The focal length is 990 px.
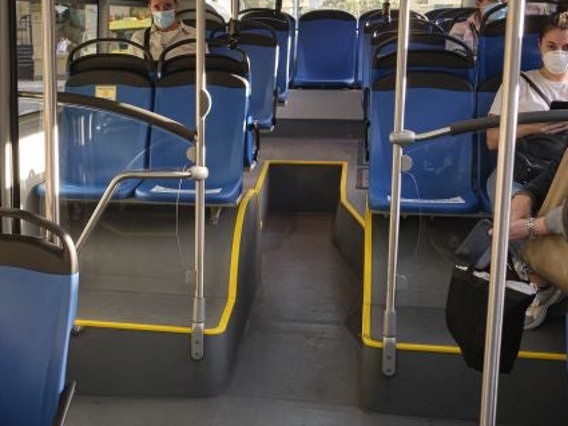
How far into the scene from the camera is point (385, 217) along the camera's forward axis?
555 cm

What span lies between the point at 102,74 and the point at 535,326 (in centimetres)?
283

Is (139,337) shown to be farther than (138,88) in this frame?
No

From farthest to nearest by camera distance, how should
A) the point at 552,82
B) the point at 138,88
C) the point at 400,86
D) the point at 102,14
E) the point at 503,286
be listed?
1. the point at 102,14
2. the point at 138,88
3. the point at 552,82
4. the point at 400,86
5. the point at 503,286

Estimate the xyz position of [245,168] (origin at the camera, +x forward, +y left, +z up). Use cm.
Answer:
(702, 28, 31)

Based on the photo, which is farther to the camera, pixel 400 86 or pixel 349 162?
pixel 349 162

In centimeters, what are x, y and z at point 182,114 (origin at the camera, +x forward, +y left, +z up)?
(573, 59, 57)

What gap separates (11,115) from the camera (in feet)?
17.4

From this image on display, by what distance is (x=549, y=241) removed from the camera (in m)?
3.19

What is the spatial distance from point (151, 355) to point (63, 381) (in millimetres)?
1773

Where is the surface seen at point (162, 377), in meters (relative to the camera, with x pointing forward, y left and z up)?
(4.56, 0.56, -0.76)

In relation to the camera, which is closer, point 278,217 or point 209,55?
point 209,55

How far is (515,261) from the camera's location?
11.1 ft

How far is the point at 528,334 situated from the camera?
4.43 m

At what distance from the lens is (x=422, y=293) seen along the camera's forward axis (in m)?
4.86

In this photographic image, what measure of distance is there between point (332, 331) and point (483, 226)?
2278mm

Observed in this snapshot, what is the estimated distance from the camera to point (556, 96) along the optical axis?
488 centimetres

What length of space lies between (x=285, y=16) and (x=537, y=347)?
605cm

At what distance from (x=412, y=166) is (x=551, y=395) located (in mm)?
1334

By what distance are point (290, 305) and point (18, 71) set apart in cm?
211

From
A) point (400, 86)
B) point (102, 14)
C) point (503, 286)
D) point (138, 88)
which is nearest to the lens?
point (503, 286)

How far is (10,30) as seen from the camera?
16.9 ft

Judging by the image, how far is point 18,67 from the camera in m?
5.36
